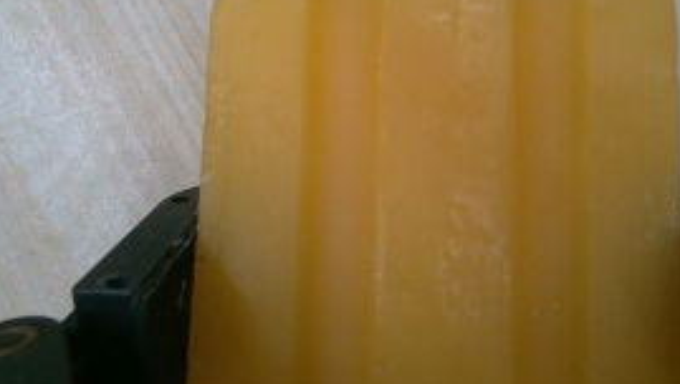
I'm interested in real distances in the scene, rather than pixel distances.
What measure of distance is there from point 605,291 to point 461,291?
20mm

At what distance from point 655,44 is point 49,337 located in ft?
0.294

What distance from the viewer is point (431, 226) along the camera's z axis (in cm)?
7.6

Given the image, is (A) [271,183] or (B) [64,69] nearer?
(A) [271,183]

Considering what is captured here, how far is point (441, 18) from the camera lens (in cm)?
7.8

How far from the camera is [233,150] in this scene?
0.258ft

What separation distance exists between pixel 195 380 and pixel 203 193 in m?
0.026

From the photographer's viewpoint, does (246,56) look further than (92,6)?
No

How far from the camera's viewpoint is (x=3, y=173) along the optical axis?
0.373 feet

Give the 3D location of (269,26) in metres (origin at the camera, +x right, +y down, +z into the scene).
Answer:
(-0.010, -0.024, 0.079)

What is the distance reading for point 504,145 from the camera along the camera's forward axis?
7.6 cm

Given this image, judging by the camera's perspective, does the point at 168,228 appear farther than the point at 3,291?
No

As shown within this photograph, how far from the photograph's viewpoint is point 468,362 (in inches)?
2.95

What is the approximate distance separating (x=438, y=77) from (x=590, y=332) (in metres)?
0.041

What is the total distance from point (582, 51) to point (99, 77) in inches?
3.62

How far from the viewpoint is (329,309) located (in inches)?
3.03

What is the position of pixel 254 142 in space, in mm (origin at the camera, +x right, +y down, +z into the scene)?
(-12, -7, 78)

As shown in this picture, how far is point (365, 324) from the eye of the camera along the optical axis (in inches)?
2.99

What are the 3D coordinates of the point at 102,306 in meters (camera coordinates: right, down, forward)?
(-0.027, 0.013, 0.066)

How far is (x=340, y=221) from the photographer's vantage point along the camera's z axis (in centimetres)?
7.7

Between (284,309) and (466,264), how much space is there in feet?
0.085
